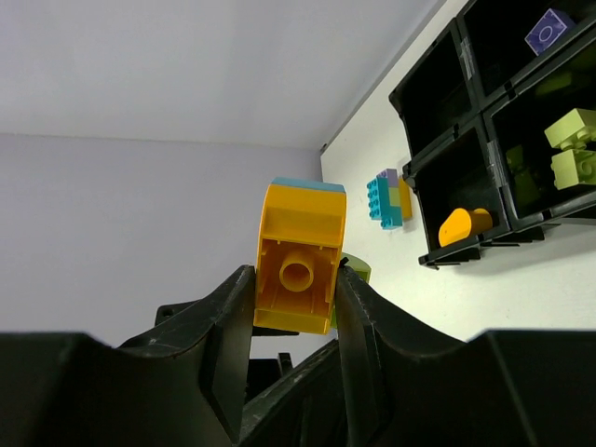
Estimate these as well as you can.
Operator: Compute the depth of point (528, 430) in camera coordinates. Measure in millimetres.
Robot: Looking through the camera, point (528, 430) is about 30mm away.
Operator: Report the depth value at point (386, 41). Measure in millimetres.
Robot: As far as I can tell, point (386, 41) is 643mm from the camera.
Operator: Point (320, 67) closer than 400mm to the lens? Yes or no?
Robot: No.
